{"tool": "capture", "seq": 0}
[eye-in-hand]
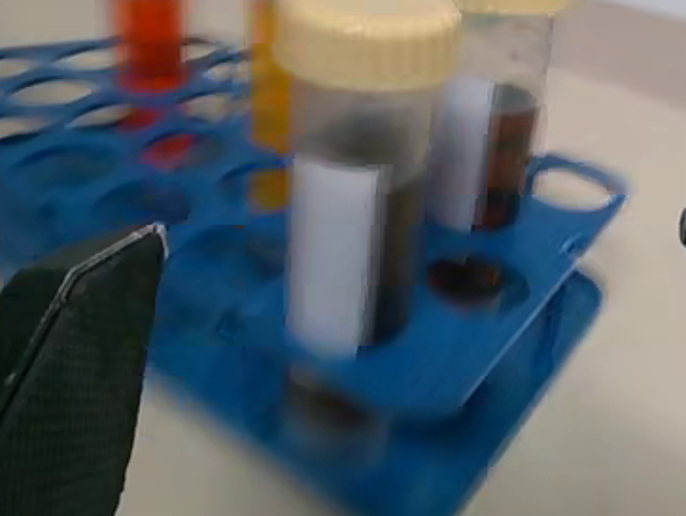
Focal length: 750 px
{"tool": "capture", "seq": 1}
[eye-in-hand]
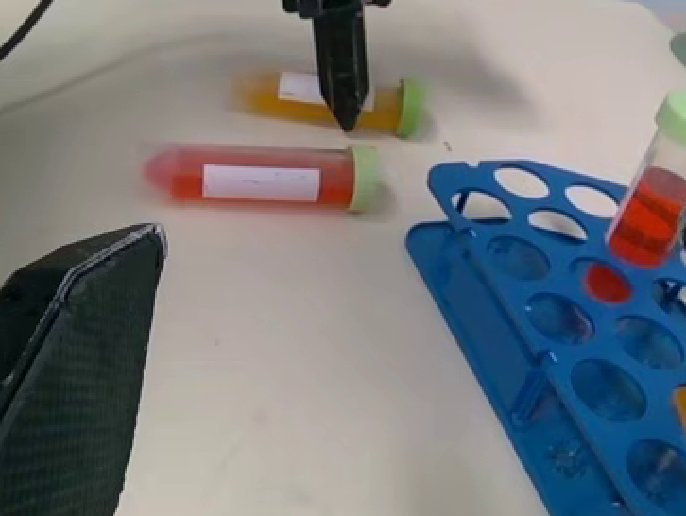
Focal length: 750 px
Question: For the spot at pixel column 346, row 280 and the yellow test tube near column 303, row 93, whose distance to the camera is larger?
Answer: The yellow test tube near column 303, row 93.

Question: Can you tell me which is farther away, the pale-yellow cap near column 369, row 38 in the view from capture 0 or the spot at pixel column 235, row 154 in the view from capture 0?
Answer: The spot at pixel column 235, row 154 in the view from capture 0.

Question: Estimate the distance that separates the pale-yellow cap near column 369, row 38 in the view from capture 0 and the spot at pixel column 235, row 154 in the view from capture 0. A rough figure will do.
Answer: 12 centimeters.

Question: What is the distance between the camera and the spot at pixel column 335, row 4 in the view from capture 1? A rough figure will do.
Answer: 39 centimeters.

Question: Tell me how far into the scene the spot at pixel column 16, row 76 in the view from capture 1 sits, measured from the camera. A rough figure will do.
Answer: 42 centimeters.

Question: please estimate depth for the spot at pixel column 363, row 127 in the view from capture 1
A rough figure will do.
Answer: 45 centimeters.

